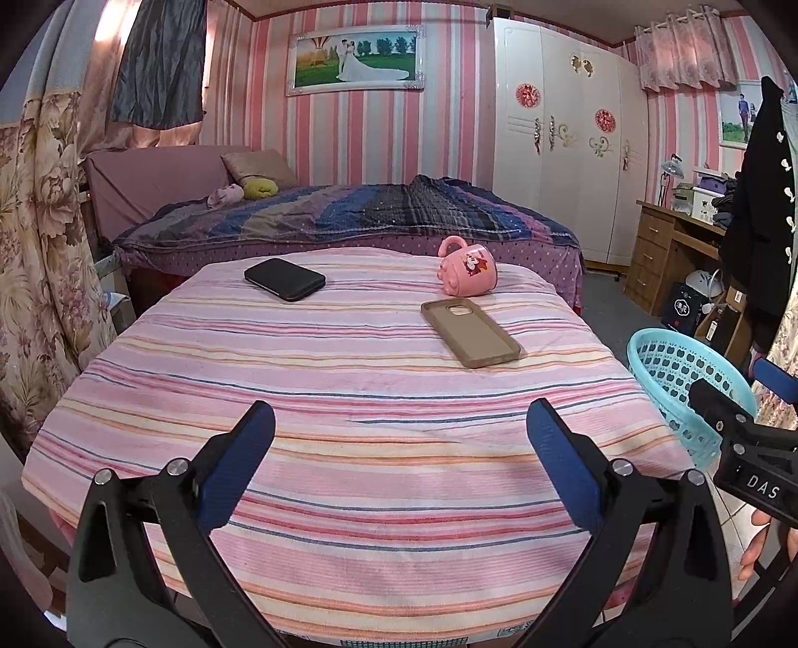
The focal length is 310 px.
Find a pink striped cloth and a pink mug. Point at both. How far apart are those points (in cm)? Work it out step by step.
Pink striped cloth: pixel (400, 509), depth ~ 17.1 cm
Pink mug: pixel (467, 273), depth ~ 43.5 cm
Offset across the image ~ 21.1 cm
Depth offset = 43.5 - 17.1 = 26.4 cm
Total distance = sqrt(offset across the image**2 + depth offset**2) = sqrt(21.1**2 + 26.4**2) = 33.8 cm
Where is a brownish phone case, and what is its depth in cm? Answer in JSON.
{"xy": [475, 338], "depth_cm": 35.7}
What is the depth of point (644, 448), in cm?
19.1
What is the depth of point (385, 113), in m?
2.40
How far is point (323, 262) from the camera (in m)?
0.55
